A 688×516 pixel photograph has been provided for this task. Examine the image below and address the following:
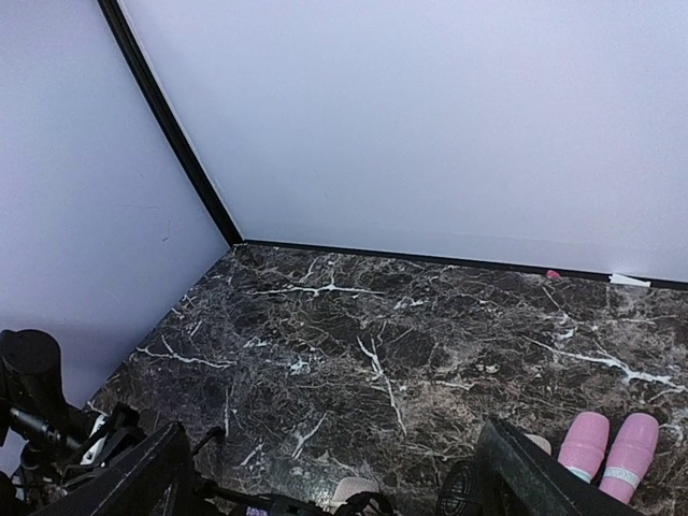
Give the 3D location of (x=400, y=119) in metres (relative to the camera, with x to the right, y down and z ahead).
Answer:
(0.092, -0.192, 0.480)

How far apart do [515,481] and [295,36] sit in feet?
1.820

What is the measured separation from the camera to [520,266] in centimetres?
51.7

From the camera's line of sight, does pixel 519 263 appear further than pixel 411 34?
Yes

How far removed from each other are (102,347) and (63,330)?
0.321 feet

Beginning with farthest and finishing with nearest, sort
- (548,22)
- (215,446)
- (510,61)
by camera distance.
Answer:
(215,446)
(510,61)
(548,22)

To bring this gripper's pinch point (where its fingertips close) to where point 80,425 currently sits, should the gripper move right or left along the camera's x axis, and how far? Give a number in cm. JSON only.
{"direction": "left", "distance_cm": 24.1}

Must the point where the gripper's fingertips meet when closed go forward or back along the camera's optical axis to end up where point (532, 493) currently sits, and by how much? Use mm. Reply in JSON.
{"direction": "back", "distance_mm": 29}

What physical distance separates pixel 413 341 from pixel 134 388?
502mm

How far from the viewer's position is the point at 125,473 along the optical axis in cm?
6.3

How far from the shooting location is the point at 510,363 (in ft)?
1.276

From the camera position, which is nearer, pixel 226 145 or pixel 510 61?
pixel 510 61

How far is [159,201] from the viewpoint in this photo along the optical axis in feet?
2.511

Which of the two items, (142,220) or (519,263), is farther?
(142,220)

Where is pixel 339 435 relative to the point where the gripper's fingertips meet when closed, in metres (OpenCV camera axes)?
(0.006, 0.155, 0.305)

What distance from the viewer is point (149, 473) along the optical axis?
70 millimetres

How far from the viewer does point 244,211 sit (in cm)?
83.7

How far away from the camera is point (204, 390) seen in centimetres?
52.9

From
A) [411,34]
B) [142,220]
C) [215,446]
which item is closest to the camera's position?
[411,34]

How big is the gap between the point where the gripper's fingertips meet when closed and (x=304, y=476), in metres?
0.340

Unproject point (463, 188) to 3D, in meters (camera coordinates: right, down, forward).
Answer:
(0.184, -0.100, 0.496)

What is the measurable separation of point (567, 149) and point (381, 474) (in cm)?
43.1

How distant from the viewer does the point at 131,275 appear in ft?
2.380

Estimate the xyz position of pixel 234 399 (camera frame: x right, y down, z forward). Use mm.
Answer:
(-144, 204, 496)

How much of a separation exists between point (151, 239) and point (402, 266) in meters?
0.549

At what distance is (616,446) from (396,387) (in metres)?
0.263

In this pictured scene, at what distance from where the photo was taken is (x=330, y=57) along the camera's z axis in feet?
1.525
